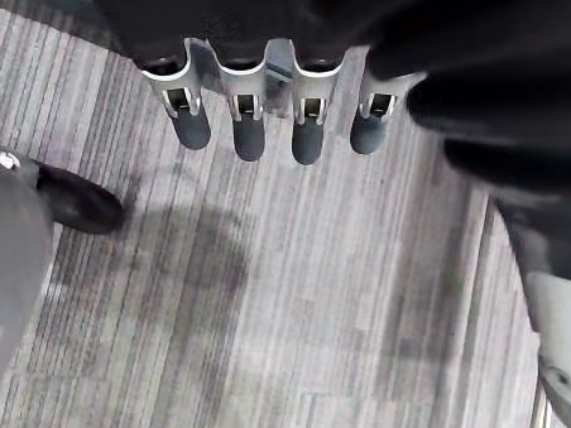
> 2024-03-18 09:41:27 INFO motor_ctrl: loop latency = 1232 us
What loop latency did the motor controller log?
1232 us
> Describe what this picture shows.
A robotic hand with four grey-tipped fingers at the top is seen above a grey striped floor covering, with dark shadows on it and other parts partly visible at the left and right edges.
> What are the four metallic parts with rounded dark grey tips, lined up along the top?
Robot hand fingers
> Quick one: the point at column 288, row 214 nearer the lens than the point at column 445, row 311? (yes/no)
Yes
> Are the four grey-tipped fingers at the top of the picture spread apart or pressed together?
They are spread apart, with gaps between their tips.
